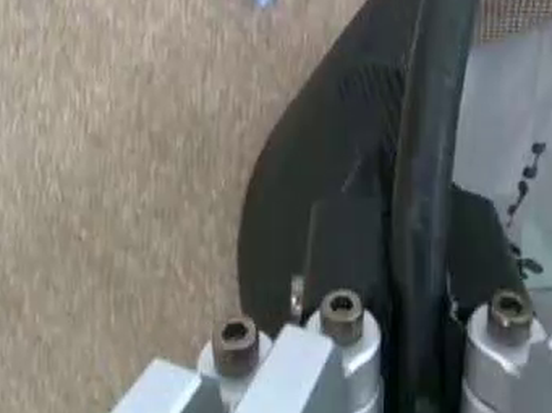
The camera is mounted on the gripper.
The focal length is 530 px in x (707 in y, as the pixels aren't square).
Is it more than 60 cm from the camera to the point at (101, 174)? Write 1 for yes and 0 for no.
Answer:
0
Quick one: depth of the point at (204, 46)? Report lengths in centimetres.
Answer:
approximately 34.7 cm
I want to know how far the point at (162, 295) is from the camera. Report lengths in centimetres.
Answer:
approximately 34.7 cm
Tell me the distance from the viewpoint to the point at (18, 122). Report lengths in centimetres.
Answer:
approximately 32.8 cm
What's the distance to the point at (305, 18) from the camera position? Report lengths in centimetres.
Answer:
approximately 36.0 cm
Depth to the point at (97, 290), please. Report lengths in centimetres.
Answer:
approximately 33.9 cm
